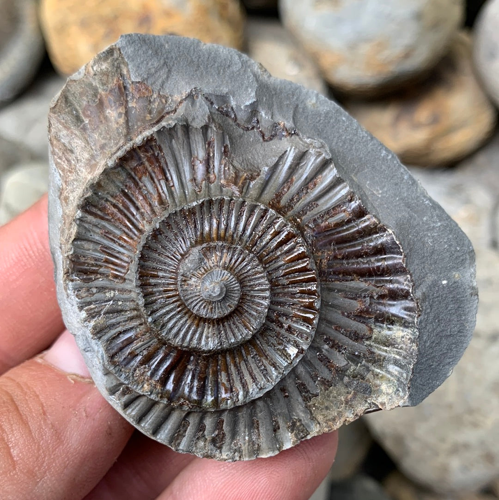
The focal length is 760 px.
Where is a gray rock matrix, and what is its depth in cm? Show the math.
Location: (351, 163)
Edges: (76, 73), (474, 289)
Size in the image = √((474 - 76)² + (289 - 73)²) = 453 px
Real size ≈ 8.0 cm
Distance from the camera = focal length × real size / size in the image = 760 × 8.0 / 453 = 13.4 cm
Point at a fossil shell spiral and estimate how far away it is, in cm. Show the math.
Location: (244, 254)
Edges: (61, 95), (417, 401)
Size in the image = √((417 - 61)² + (401 - 95)²) = 469 px
Real size ≈ 7.9 cm
Distance from the camera = focal length × real size / size in the image = 760 × 7.9 / 469 = 12.8 cm
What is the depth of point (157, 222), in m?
0.123
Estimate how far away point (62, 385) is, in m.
0.141
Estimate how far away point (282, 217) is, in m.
0.125
